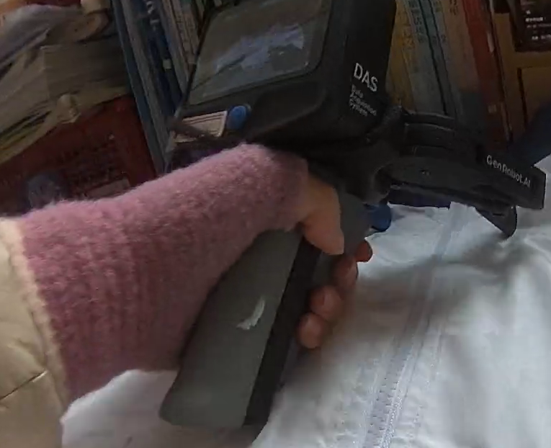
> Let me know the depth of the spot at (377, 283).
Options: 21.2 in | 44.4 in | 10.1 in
10.1 in
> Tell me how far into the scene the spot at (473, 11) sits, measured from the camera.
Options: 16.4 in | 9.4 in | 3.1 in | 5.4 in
16.4 in
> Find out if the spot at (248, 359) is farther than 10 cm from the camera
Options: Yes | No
Yes
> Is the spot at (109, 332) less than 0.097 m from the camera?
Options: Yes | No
No
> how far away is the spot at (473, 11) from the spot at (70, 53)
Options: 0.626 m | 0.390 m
0.390 m
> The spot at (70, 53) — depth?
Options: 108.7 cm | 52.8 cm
52.8 cm
